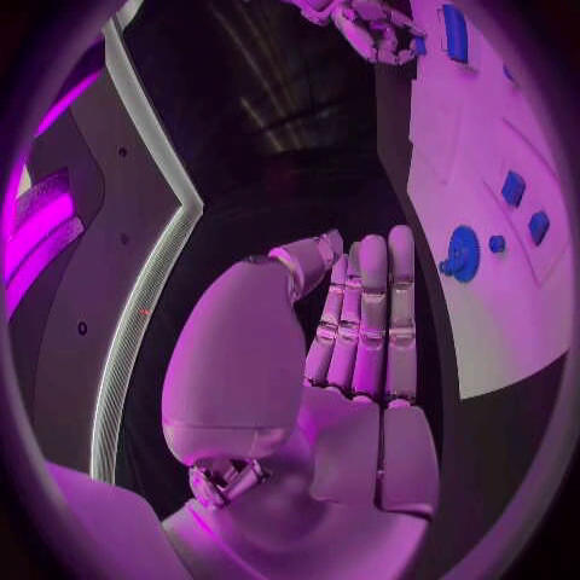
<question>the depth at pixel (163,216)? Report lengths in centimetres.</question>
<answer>Roughly 113.5 cm.</answer>
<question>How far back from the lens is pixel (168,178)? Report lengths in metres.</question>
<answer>1.176 m or so.</answer>
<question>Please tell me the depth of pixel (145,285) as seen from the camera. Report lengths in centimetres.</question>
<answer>Roughly 95.6 cm from the viewpoint.</answer>
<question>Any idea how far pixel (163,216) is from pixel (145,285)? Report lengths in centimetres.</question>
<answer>Around 52.7 cm, point to point.</answer>
